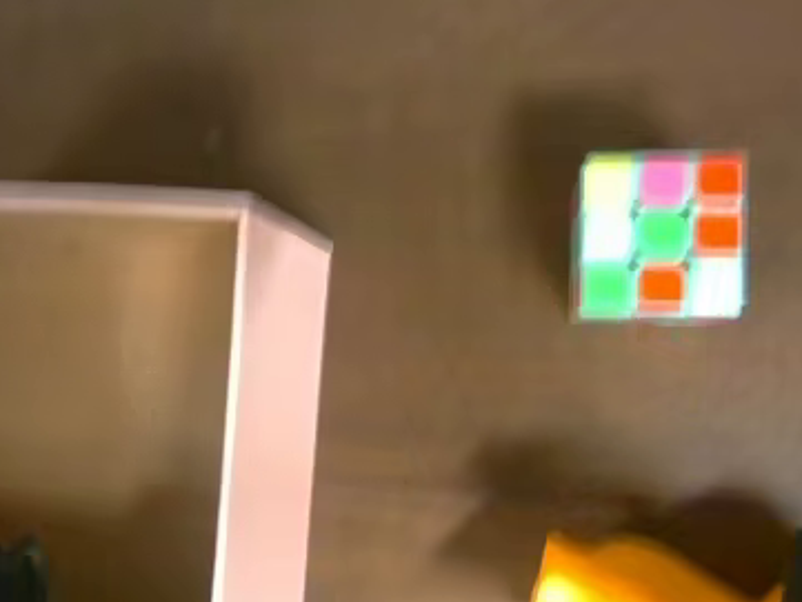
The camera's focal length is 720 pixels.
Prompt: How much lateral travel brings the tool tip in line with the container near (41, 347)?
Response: 17.9 cm to the left

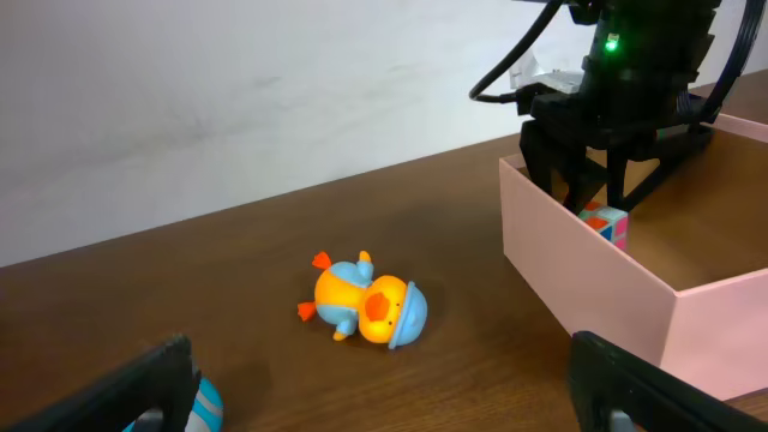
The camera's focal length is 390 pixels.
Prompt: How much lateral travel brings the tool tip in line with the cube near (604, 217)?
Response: 17.2 cm to the right

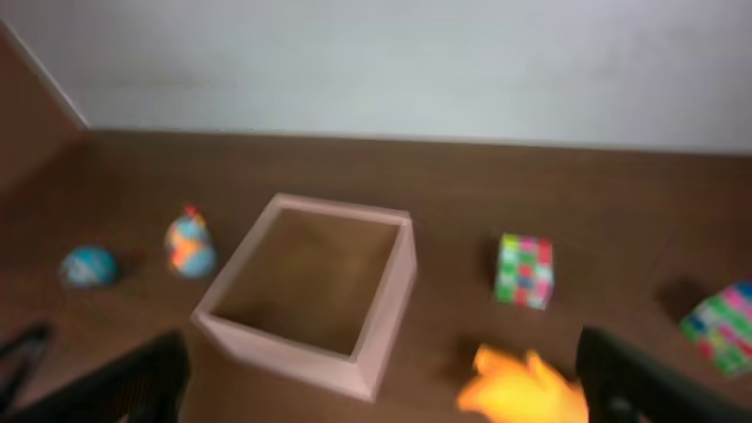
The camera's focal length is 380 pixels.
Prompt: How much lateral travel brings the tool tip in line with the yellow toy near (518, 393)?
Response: 13.1 cm to the right

